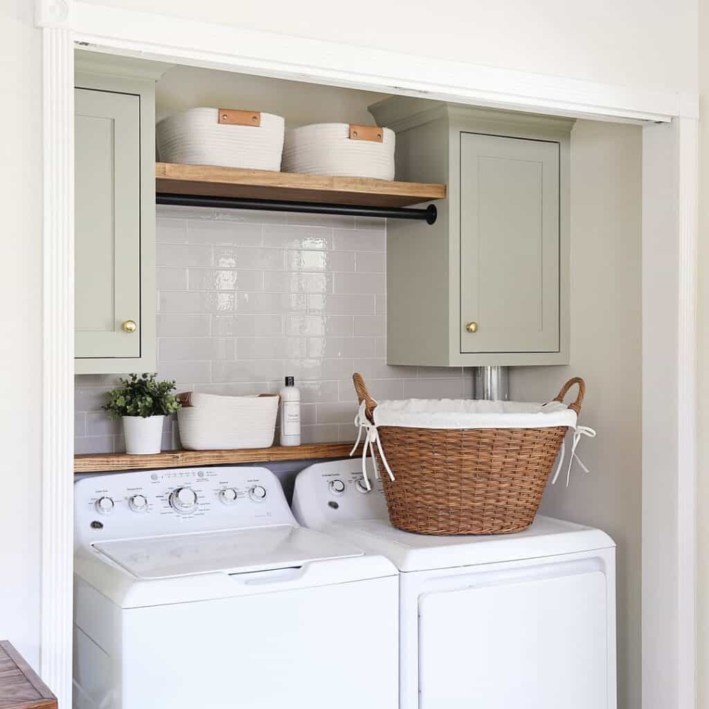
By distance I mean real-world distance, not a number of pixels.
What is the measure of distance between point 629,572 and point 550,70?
1470 mm

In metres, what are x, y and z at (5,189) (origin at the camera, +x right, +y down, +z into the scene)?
(-0.67, -0.32, 1.81)

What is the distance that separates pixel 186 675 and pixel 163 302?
47.6 inches

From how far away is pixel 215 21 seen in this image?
2.00m

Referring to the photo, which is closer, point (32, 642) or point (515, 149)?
point (32, 642)

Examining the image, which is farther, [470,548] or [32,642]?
[470,548]

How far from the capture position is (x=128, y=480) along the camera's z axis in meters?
2.62

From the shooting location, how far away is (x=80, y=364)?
239cm

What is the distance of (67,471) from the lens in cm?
186

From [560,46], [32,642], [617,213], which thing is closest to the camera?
[32,642]

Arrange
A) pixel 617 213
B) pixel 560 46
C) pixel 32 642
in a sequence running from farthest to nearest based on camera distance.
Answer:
1. pixel 617 213
2. pixel 560 46
3. pixel 32 642

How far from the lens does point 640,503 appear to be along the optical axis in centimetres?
277

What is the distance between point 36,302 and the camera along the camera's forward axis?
1836 millimetres

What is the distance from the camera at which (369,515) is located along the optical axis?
288 centimetres

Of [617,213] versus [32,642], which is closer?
[32,642]

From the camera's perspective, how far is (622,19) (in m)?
2.52

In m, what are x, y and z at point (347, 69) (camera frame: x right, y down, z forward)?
(-0.02, -0.64, 2.12)

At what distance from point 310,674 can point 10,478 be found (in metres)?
0.81

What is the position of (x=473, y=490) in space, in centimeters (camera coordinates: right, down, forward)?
(31, 36, 250)

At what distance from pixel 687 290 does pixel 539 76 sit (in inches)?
28.2

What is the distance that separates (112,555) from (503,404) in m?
1.33

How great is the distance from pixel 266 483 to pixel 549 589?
0.86 metres

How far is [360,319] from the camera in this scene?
10.4 feet
